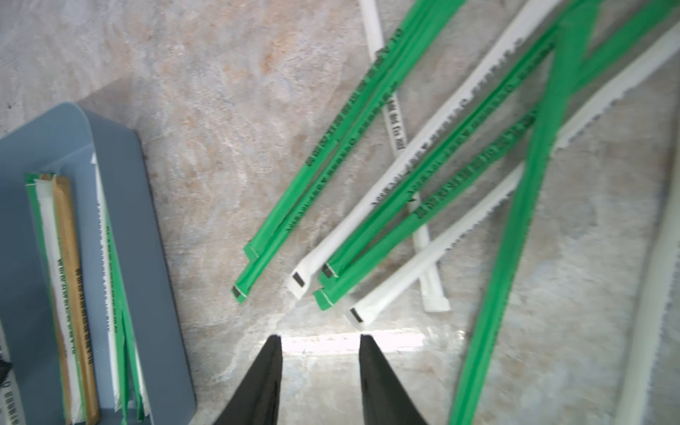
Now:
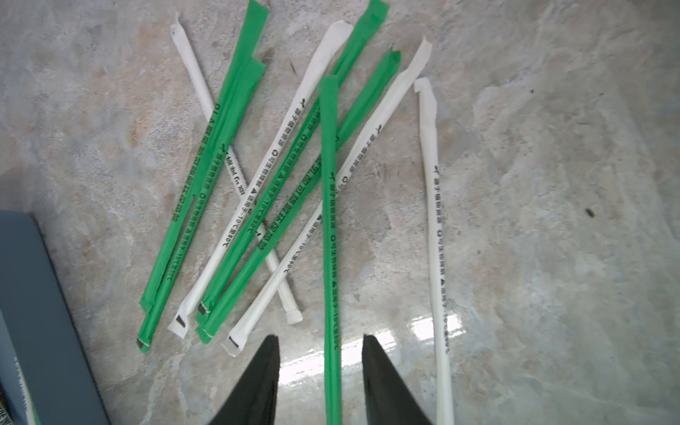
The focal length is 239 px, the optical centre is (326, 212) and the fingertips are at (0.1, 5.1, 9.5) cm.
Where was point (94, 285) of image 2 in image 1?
[193, 220]
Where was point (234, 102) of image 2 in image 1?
[423, 30]
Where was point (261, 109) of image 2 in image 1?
[442, 48]
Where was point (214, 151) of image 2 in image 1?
[378, 89]
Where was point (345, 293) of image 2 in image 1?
[510, 291]
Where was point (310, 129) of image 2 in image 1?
[521, 79]
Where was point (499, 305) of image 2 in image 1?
out of view
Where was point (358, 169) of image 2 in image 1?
[574, 142]
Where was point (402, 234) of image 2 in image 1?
[612, 236]
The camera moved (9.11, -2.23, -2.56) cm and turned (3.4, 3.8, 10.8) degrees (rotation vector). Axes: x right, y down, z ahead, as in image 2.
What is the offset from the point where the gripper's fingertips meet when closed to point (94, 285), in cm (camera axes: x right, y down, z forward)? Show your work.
Same point in image 1: (193, 220)
Lens distortion: small
Corrected for the turn = (193, 220) rotated by (-3.4, -3.8, -10.8) degrees = (176, 262)
Parallax in x = 176 - 94 = 82 px
Pixels from centre = 176 - 326 = -150 px
Depth = (focal length * move right - pixels from centre * move ahead) / parallax = (239 * 9.11 - (-150) * (-2.56)) / 82 = (2177.29 - 384) / 82 = 1793.29 / 82 = 21.9 cm
Right of the camera ~ -21.4 cm
Down from the camera ~ 6.3 cm
From the fingertips = (right, down, depth) - fingertips = (-21.4, 6.3, 21.9) - (0.1, 5.1, 9.5) = (-21.5, 1.2, 12.4) cm
If I closed now, would that point be between the fingertips? no
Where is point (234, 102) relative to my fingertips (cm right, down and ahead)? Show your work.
Same point in image 1: (423, 30)
Lens distortion: small
Corrected for the turn = (423, 30) rotated by (-3.4, -3.8, -10.8) degrees = (369, 42)
Parallax in x = 369 - 234 = 135 px
Pixels from centre = 369 - 326 = 43 px
Depth = (focal length * move right - pixels from centre * move ahead) / parallax = (239 * 9.11 - 43 * (-2.56)) / 135 = (2177.29 - (-110.08)) / 135 = 2287.37 / 135 = 16.9 cm
Right of the camera ~ -6.5 cm
Down from the camera ~ -7.3 cm
From the fingertips = (right, down, depth) - fingertips = (-6.5, -7.3, 16.9) - (0.1, 5.1, 9.5) = (-6.6, -12.4, 7.4) cm
If I closed now, would that point be between the fingertips? no
